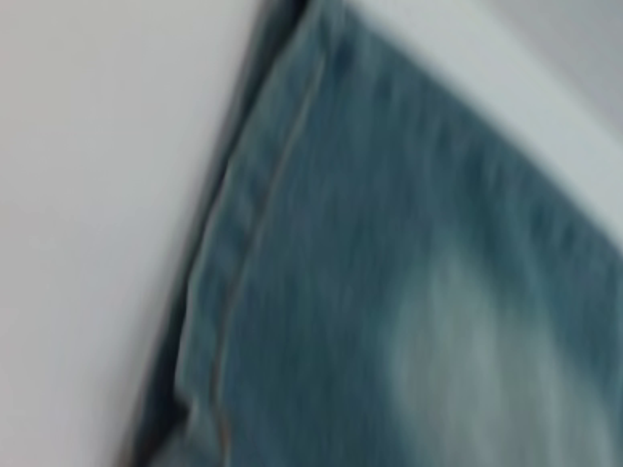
which of the spot at (187, 446) and the spot at (468, 384) does the camera see from farther away the spot at (468, 384)
which of the spot at (248, 272) and the spot at (458, 435) does the camera see from farther away the spot at (458, 435)
which of the spot at (158, 182) and the spot at (32, 341) does the camera see from farther away the spot at (158, 182)
